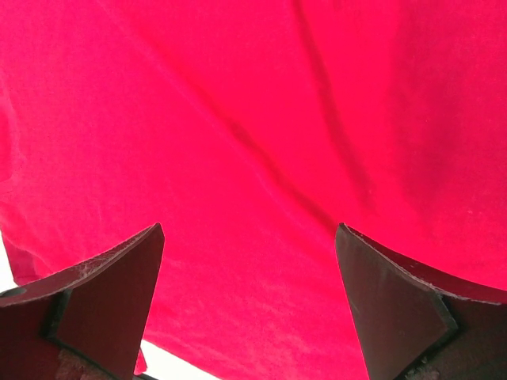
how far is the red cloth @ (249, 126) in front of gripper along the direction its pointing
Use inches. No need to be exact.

4 in

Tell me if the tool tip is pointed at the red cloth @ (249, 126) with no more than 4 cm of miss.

yes

